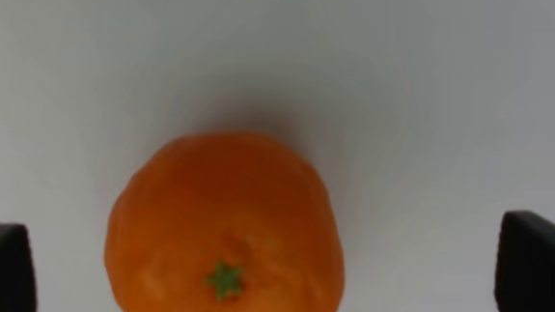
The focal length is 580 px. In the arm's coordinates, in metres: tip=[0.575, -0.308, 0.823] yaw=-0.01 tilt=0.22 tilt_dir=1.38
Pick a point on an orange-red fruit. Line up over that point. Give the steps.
Orange-red fruit: pixel (232, 199)
Going straight down, the gripper lands at: (252, 169)
Error right in the picture ≈ -0.007 m
Error up in the picture ≈ -0.007 m
Picture right, in the arm's axes = (cos(yaw), sin(yaw)) = (cos(-0.01), sin(-0.01)) = (1.000, -0.010)
Picture up, in the arm's axes = (-sin(yaw), cos(yaw)) = (0.010, 1.000)
Move = error right × picture right + error up × picture up = -0.007 × (1.000, -0.010) + (-0.007) × (0.010, 1.000) = (-0.007, -0.007) m
New position = tip + move = (0.575, -0.308) + (-0.007, -0.007) = (0.568, -0.315) m
Distance to move = √((-0.007)² + (-0.007)²) = 0.010 m
Lined up already (within 0.02 m)? 0.010 < 0.02, so yes
